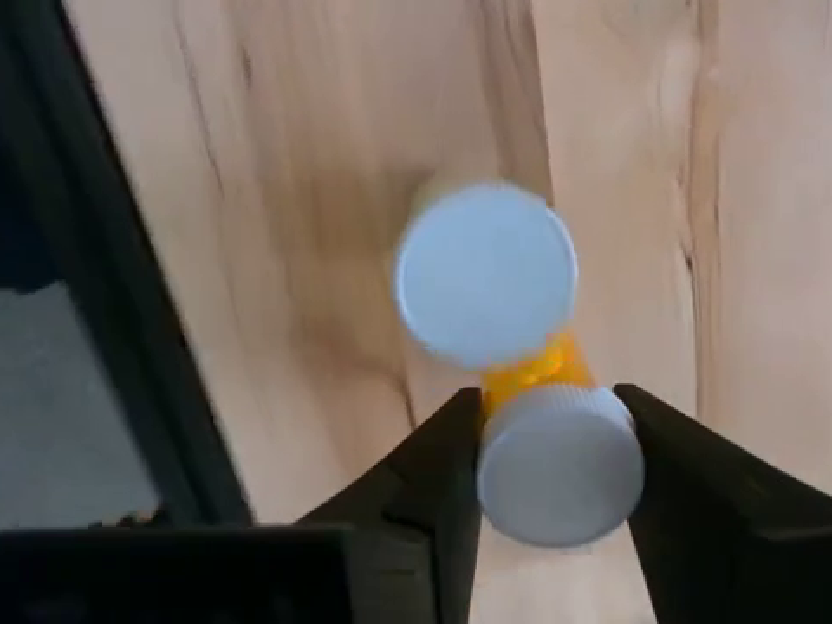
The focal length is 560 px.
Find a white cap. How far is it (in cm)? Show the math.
Position in the image: (559, 467)
Endpoints: (479, 466), (643, 466)
Apparent span = 643 - 479 = 164 px
True span ≈ 2.4 cm
Depth = focal length × true span / apparent span = 560 × 2.4 / 164 = 8.2 cm
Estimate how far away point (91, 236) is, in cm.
11.7
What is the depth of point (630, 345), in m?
0.15
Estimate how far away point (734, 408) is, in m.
0.17
